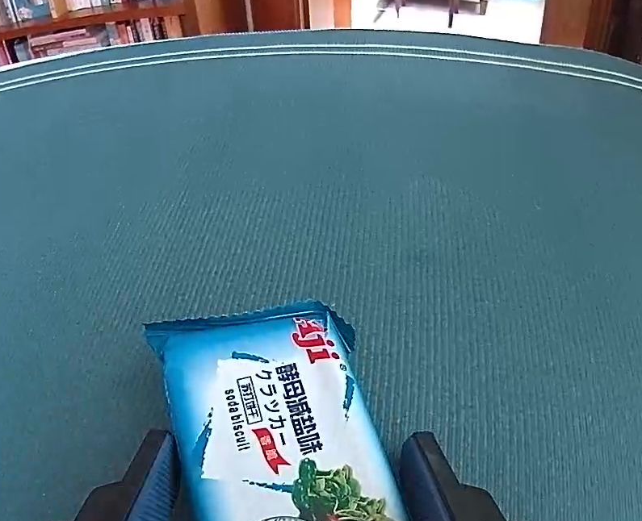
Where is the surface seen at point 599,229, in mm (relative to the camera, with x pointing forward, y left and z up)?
(180, -113, 15)

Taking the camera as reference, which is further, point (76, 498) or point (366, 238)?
point (366, 238)

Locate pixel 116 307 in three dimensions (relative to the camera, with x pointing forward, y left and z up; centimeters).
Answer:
(16.2, 7.1, -1.6)

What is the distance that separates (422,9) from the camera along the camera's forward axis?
2.691 m

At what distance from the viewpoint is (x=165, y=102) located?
255 millimetres

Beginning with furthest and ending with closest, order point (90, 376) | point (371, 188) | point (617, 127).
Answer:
point (617, 127), point (371, 188), point (90, 376)

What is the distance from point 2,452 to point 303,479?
3.98 inches

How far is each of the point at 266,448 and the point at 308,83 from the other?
20.8 cm

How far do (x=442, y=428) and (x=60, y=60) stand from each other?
365 millimetres

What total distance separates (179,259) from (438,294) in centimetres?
9.2

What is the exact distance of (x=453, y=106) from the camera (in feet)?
0.785

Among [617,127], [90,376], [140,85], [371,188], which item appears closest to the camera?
[90,376]

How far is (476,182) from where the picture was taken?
19.9 cm

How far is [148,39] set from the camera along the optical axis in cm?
107.9

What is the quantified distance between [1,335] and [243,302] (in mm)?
94

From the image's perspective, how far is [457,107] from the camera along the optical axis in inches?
9.37

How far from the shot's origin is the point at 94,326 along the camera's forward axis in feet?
0.515

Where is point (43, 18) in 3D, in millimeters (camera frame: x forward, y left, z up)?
(1076, 728, 680)

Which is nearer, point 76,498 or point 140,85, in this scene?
point 76,498

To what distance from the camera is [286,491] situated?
9.6cm

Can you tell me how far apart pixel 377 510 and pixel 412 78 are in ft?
0.750

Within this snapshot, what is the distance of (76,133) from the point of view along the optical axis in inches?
9.59

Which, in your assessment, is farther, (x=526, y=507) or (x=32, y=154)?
(x=32, y=154)
